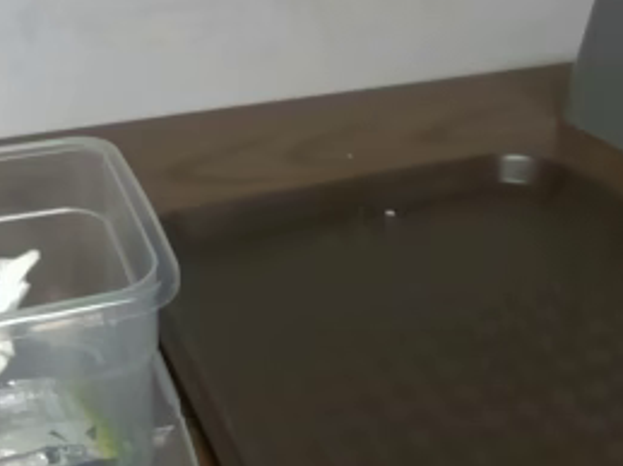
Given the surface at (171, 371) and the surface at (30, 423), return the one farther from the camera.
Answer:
the surface at (171, 371)
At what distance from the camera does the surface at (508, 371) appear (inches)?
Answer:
14.7 in
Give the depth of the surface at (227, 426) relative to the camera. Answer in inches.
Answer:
12.8 in
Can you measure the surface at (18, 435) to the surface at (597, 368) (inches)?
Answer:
10.2 in
